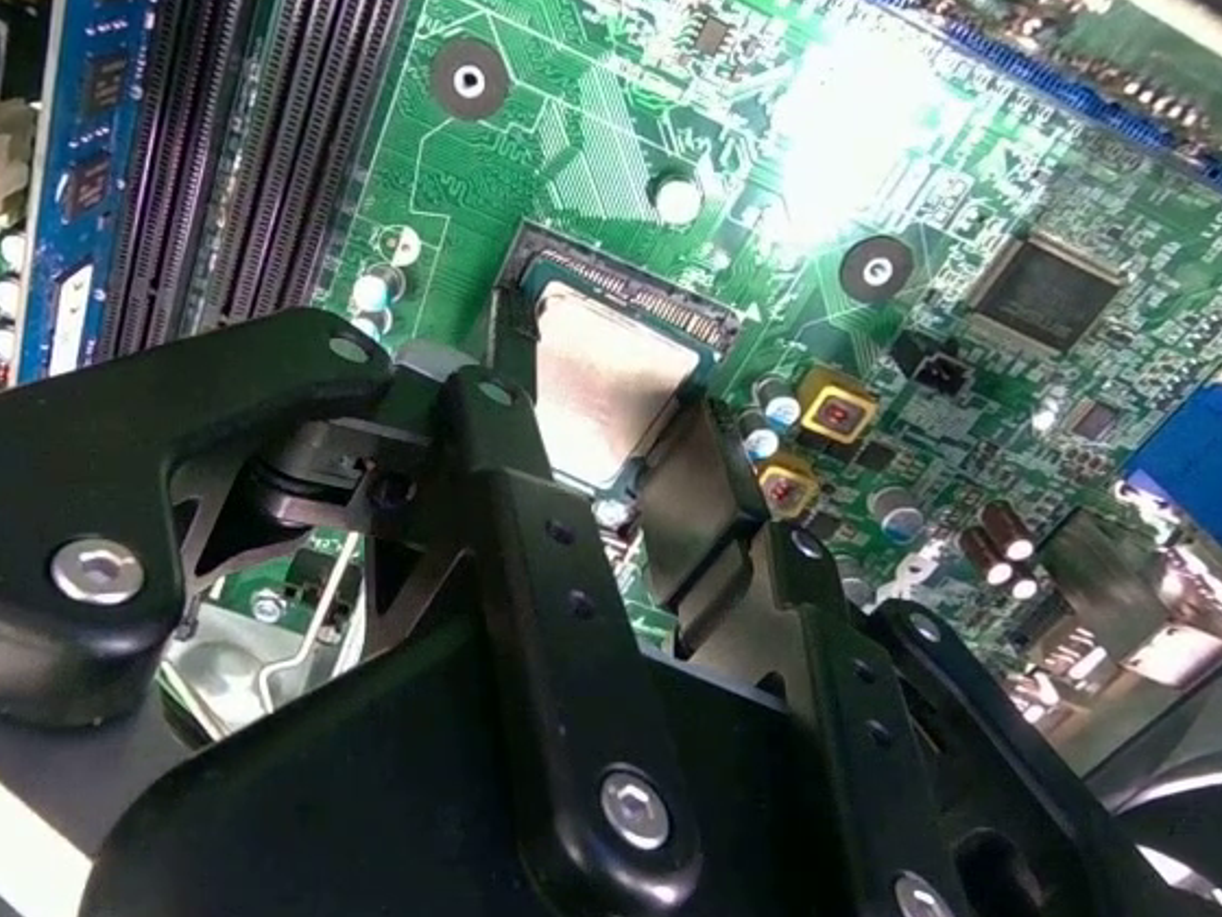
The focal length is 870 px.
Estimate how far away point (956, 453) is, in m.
0.168
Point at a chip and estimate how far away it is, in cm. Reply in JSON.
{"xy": [1041, 298], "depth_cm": 15.0}
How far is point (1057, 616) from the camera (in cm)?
18.3
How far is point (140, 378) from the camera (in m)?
0.087
